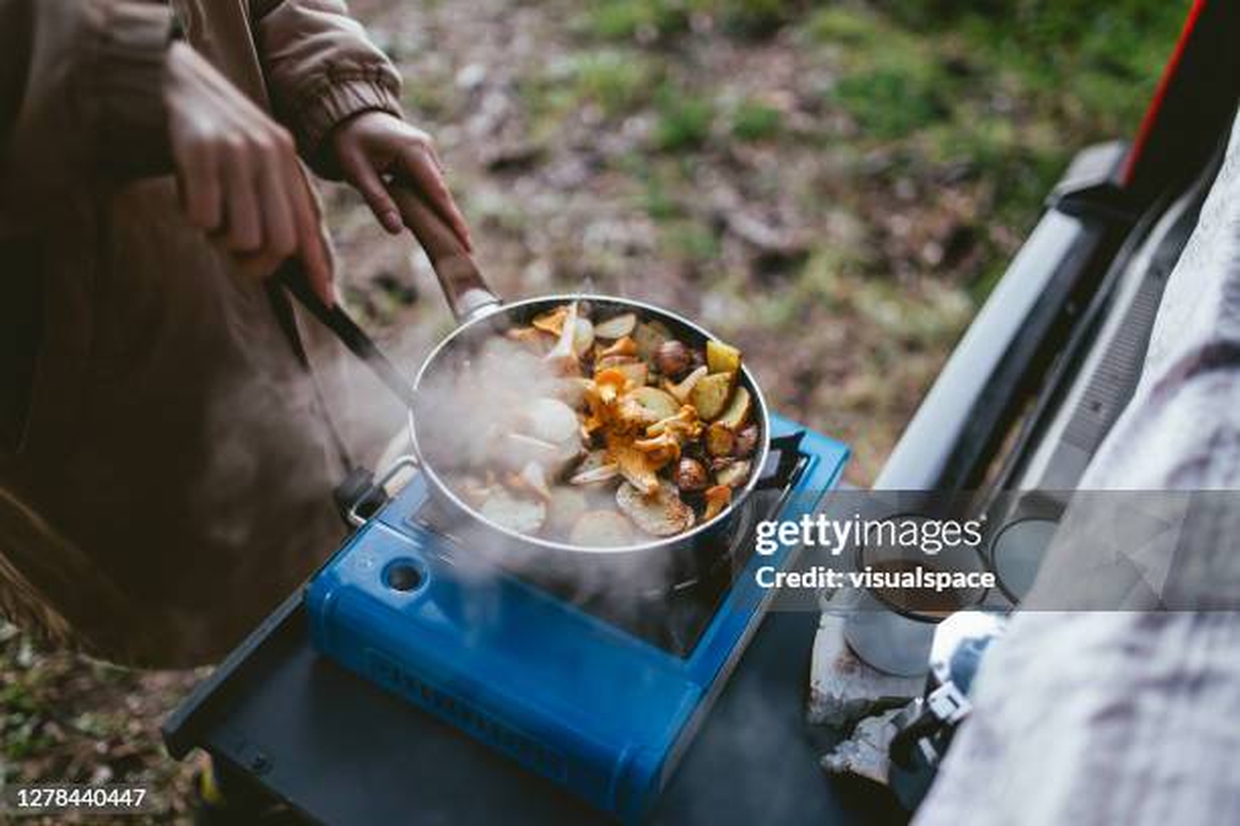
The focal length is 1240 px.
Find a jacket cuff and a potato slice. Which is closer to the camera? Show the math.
Jacket cuff: at (339, 112), depth ≈ 92.4 cm
Potato slice: at (655, 509), depth ≈ 79.6 cm
Depths: 79.6 < 92.4
Closer: potato slice
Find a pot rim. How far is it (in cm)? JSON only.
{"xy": [564, 545], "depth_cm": 72.7}
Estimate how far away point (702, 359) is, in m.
0.87
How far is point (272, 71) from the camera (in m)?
0.94
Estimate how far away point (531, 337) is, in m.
0.86
